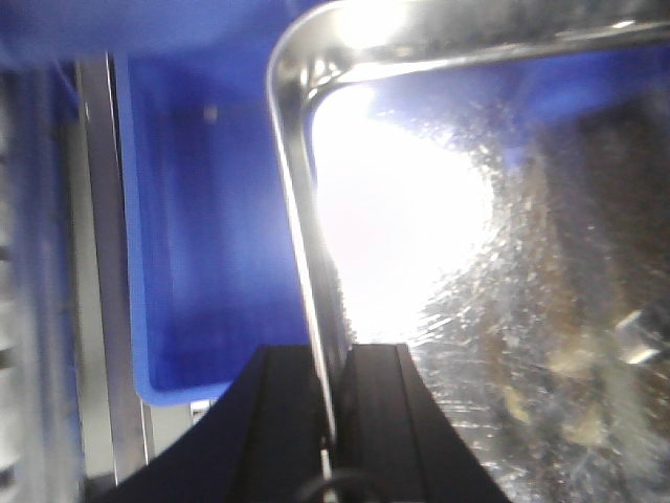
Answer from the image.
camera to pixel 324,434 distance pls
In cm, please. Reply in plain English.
The distance from the camera to pixel 324,434 is 9.2 cm.

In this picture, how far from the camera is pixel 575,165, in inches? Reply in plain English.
Pixel 575,165 has a depth from the camera of 7.4 in.

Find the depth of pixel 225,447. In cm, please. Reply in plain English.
The z-distance from the camera to pixel 225,447 is 7.5 cm.

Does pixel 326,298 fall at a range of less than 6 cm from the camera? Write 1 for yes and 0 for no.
0

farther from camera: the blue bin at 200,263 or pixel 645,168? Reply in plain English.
Of the pair the blue bin at 200,263 and pixel 645,168, the one farther out is the blue bin at 200,263.

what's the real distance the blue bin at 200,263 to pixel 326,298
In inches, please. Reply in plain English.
The actual distance between the blue bin at 200,263 and pixel 326,298 is close to 21.5 in.

